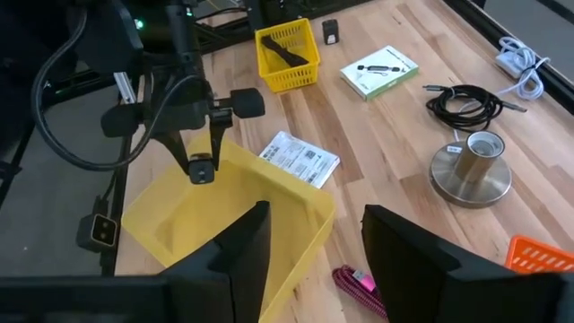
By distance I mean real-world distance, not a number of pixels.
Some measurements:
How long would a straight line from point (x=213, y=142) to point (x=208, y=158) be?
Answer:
3.1 cm
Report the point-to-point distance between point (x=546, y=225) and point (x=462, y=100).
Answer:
22.5 cm
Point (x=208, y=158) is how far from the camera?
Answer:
39.4 cm
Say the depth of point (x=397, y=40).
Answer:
60.0 cm
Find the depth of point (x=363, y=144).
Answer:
47.8 cm
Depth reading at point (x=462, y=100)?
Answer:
48.4 cm
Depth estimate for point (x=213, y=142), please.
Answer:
37.5 cm
